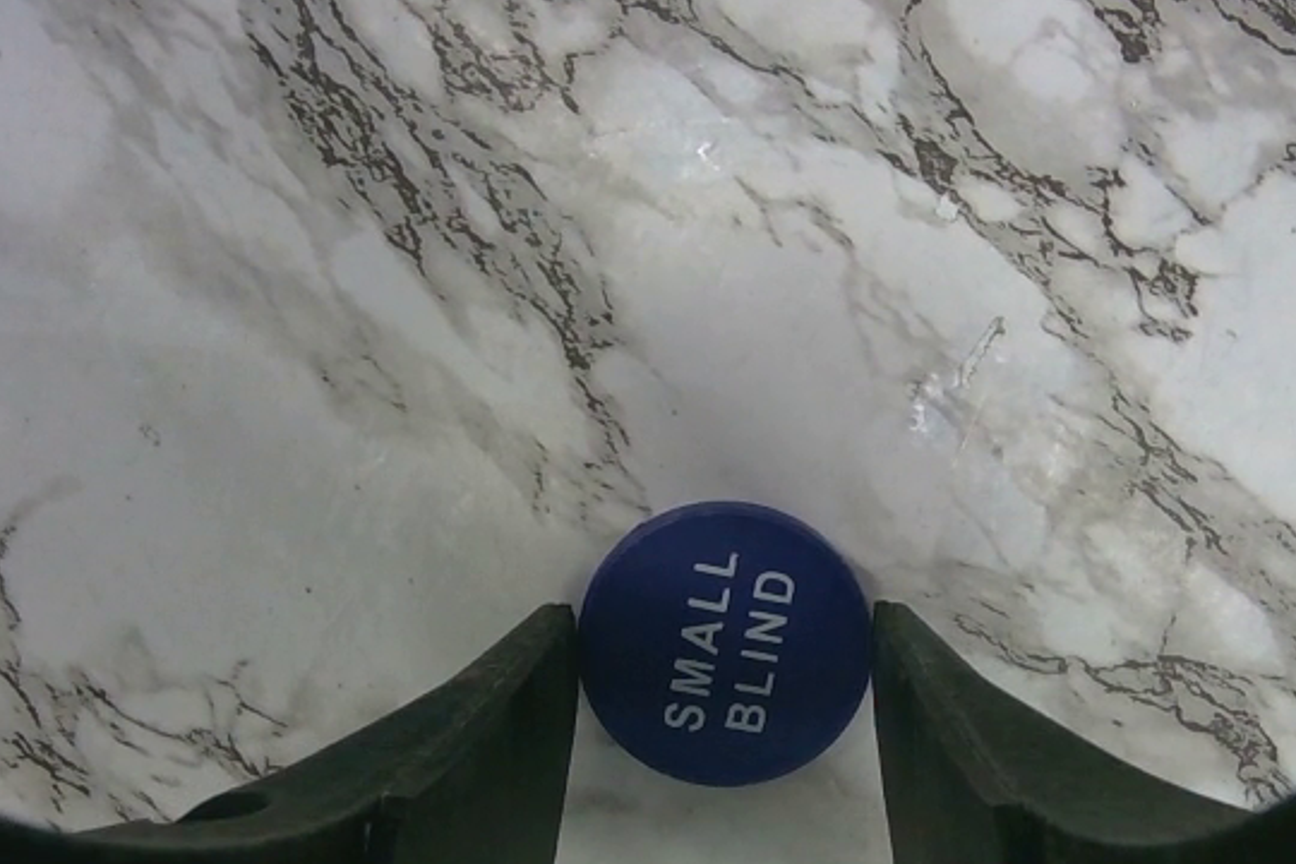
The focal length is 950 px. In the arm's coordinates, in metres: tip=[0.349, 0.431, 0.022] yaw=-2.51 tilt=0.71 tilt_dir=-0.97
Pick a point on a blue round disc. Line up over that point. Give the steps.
Blue round disc: at (726, 634)
Spot straight below the gripper: (726, 626)
Error right in the image ≈ -0.001 m
Error up in the image ≈ -0.001 m
Image right, in the arm's axes = (cos(yaw), sin(yaw)) = (cos(-2.51), sin(-2.51)) = (-0.807, -0.590)
Image up, in the arm's axes = (-sin(yaw), cos(yaw)) = (0.590, -0.807)
Move = error right × image right + error up × image up = -0.001 × (-0.807, -0.590) + (-0.001) × (0.590, -0.807) = (0.000, 0.001) m
Target = tip + move = (0.349, 0.431) + (0.000, 0.001) = (0.349, 0.432) m
Length of the move = √(0.000² + 0.001²) = 0.001 m
Already lined up (within 0.02 m)? 0.001 < 0.02, so yes
